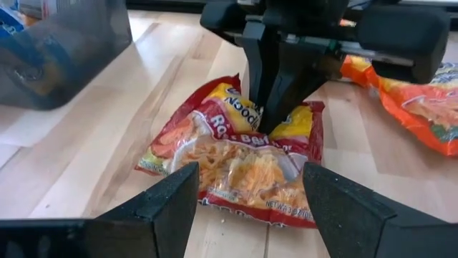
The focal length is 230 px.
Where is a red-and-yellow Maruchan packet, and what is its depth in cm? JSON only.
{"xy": [252, 162], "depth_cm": 16.1}
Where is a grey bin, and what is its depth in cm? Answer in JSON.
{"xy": [54, 56], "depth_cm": 23.2}
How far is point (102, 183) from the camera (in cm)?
18.6
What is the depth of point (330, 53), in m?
0.152
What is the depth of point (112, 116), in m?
0.239
